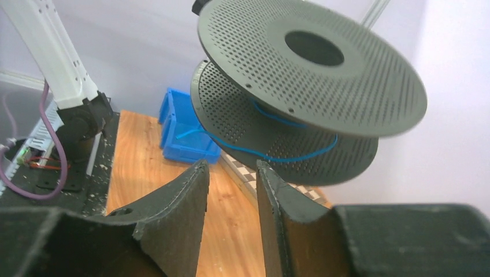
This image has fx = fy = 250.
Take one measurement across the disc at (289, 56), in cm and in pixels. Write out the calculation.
True size: about 18.2 cm
Edge pixels: (199, 21), (425, 110)
Size in the image = sqrt((425 - 199)^2 + (110 - 21)^2) = 243 px
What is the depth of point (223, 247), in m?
0.517
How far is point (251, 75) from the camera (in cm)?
16.0
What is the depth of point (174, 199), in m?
0.086
